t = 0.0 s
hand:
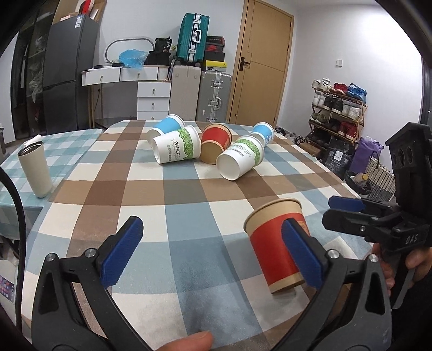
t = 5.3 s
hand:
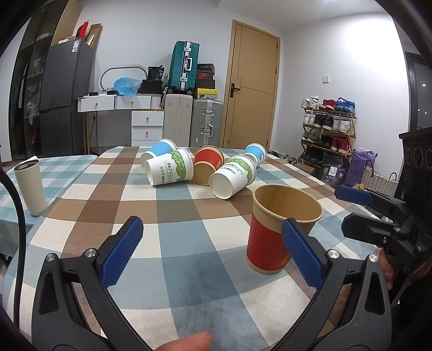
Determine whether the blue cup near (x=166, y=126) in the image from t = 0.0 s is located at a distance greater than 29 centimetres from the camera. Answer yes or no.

Yes.

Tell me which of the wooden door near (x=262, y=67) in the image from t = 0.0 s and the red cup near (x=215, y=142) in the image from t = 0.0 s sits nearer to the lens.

red cup

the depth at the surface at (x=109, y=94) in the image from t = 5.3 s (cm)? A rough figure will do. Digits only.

144

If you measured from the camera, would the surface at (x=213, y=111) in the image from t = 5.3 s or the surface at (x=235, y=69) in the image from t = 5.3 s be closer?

surface at (x=213, y=111) in the image from t = 5.3 s

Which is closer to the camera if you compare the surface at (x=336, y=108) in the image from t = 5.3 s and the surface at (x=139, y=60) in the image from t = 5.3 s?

surface at (x=336, y=108) in the image from t = 5.3 s

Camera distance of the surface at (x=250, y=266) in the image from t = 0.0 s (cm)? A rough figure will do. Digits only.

17

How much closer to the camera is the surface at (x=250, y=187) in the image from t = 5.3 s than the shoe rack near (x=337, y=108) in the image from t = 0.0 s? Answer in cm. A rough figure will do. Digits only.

99

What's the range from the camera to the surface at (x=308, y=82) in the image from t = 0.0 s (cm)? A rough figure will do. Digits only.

210

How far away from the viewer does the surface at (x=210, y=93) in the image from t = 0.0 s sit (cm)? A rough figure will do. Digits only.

167

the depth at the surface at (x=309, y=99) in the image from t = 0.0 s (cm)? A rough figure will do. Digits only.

214

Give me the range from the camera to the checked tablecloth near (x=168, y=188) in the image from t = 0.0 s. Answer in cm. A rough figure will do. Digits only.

28

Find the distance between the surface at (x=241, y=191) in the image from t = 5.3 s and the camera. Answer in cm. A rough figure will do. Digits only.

36

